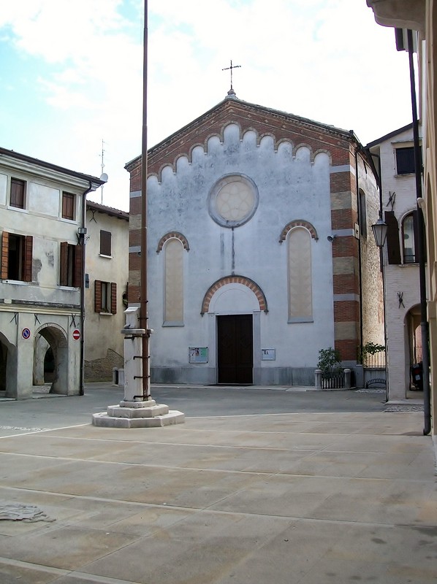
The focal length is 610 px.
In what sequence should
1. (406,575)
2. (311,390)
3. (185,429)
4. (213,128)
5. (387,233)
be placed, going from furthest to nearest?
(213,128), (311,390), (387,233), (185,429), (406,575)

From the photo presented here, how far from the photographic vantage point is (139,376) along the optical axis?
13.4 m

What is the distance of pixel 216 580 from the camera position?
4.15 metres

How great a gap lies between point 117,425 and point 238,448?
3857 mm

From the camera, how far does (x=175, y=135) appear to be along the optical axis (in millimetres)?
29281

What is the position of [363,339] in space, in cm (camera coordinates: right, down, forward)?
(610, 198, 2584)

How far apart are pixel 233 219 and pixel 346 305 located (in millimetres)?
6563

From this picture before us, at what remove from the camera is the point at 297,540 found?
194 inches

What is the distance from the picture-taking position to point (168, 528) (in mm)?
5395

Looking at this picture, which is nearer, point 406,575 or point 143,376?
point 406,575

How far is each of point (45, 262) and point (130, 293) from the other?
22.1 ft

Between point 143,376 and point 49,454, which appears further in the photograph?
point 143,376

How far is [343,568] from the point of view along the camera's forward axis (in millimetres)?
4262

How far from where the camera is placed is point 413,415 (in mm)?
14516

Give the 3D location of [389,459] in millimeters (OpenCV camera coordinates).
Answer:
(2326, 2286, 8375)

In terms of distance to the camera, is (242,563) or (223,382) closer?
(242,563)

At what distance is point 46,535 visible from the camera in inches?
207

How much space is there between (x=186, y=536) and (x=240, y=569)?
2.94 feet

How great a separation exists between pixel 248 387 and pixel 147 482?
707 inches

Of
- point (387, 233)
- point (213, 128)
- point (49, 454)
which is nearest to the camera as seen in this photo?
point (49, 454)

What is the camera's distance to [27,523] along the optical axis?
5.67m

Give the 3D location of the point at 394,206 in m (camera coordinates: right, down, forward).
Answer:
(5.36, -2.62, 18.75)

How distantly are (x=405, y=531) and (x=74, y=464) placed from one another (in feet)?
16.6
